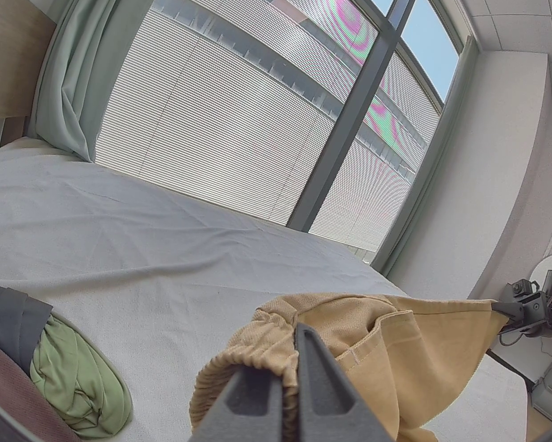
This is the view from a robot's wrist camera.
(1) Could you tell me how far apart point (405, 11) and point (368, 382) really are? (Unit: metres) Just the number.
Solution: 2.176
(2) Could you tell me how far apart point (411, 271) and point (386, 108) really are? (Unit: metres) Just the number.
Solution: 1.412
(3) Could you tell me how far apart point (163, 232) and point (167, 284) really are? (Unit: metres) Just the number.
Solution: 0.236
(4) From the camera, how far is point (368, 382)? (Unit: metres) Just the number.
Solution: 0.086
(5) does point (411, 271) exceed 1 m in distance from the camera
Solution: yes
